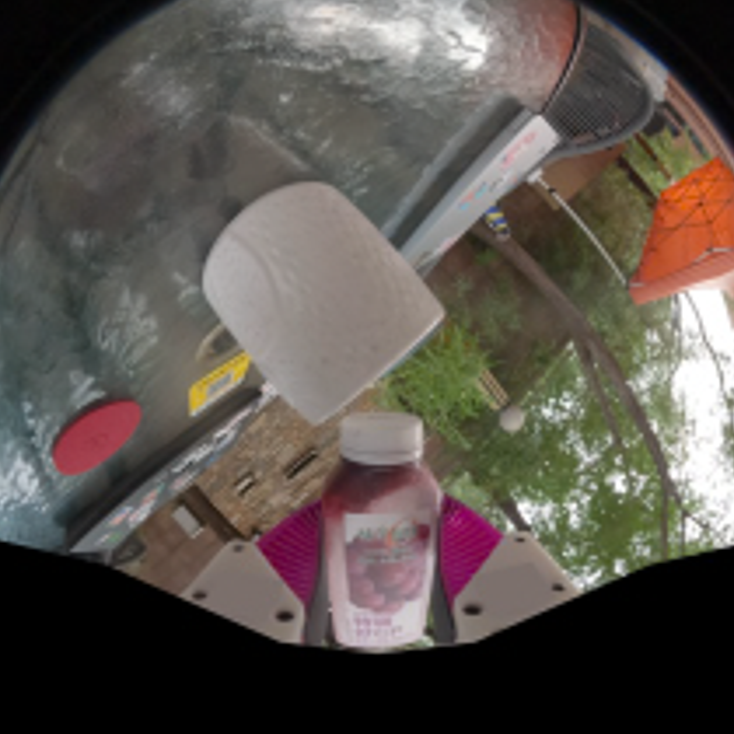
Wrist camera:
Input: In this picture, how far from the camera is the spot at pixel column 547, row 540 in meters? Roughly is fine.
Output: Roughly 2.6 m.
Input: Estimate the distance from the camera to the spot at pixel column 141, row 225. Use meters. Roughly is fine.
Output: Roughly 0.1 m.
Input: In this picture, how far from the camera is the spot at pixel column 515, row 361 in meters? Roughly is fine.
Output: Roughly 2.9 m.
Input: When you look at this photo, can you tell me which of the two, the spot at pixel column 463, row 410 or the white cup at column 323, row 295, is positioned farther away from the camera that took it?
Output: The spot at pixel column 463, row 410.
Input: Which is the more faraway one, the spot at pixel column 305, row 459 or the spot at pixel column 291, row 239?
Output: The spot at pixel column 305, row 459.
